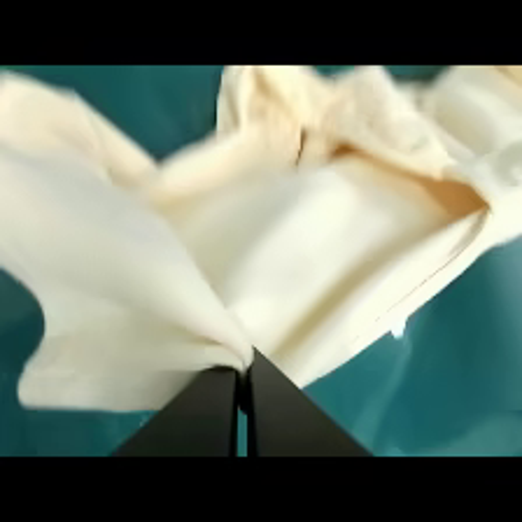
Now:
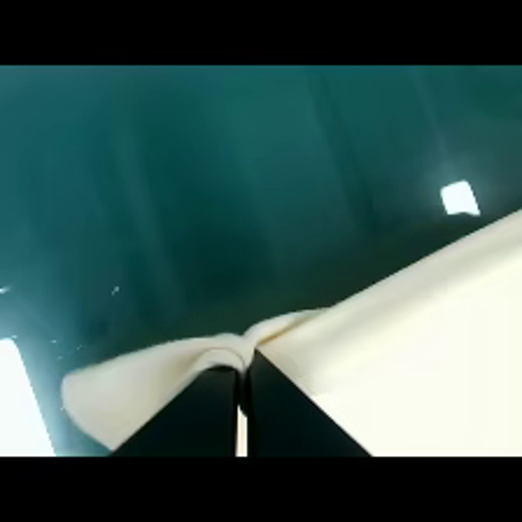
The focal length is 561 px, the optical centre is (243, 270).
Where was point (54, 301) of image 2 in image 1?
out of view
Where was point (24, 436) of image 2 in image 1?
out of view
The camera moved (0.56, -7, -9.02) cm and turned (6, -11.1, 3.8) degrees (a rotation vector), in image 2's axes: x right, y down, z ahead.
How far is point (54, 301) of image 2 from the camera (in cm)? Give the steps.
Match in image 1: out of view, so can't triangulate
Estimated depth ~ 42.3 cm
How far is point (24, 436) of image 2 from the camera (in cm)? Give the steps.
Match in image 1: out of view, so can't triangulate
Estimated depth ~ 40.5 cm
